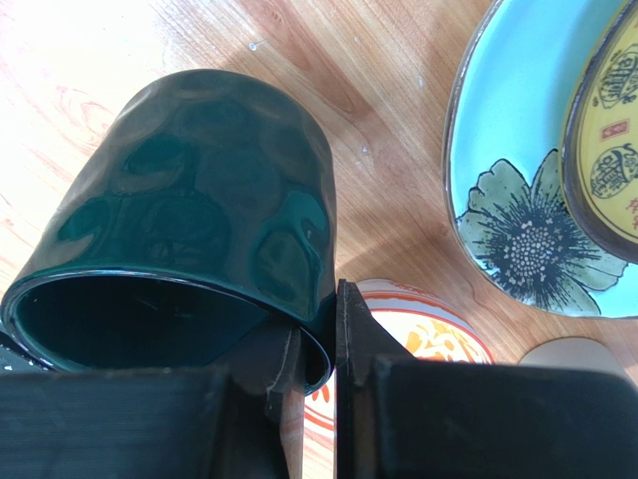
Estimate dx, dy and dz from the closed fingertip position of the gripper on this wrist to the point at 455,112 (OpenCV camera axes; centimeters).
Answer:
(5.0, -6.2, 0.4)

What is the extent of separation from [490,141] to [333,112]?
2.79 inches

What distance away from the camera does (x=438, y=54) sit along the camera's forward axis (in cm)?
18.1

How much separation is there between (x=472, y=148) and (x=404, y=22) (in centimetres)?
5.9

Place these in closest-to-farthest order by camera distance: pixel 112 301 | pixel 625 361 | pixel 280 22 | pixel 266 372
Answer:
pixel 266 372 → pixel 112 301 → pixel 280 22 → pixel 625 361

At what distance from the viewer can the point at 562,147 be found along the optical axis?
0.163 metres

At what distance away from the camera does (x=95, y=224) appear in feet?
0.324

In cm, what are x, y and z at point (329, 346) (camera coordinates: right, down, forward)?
(0.2, 2.1, 8.6)

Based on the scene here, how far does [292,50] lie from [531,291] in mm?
157

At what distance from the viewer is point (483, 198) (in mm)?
183

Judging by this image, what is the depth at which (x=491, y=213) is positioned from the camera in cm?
18.8

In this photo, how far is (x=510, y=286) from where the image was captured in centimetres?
20.1

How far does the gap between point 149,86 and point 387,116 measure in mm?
106

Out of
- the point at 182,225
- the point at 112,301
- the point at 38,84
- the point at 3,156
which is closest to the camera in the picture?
the point at 182,225

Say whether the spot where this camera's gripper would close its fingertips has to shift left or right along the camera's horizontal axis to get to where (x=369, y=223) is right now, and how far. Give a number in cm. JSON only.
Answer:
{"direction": "right", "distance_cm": 2.9}

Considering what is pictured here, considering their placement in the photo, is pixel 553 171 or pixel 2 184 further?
pixel 2 184

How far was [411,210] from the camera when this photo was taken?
0.749ft

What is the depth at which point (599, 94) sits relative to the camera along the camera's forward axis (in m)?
0.155

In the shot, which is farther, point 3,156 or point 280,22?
point 3,156

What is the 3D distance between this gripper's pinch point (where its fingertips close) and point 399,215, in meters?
0.097

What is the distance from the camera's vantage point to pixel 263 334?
0.303ft

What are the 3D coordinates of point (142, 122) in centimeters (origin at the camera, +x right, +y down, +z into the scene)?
(-5.0, -3.3, 12.1)

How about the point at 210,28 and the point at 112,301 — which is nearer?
the point at 112,301

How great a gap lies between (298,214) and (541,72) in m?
0.106

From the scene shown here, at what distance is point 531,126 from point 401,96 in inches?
2.21

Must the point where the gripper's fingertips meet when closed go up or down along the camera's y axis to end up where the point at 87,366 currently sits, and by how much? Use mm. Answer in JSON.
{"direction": "down", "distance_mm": 23}

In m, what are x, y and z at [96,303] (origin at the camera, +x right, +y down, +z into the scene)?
(-0.074, 0.021, 0.141)
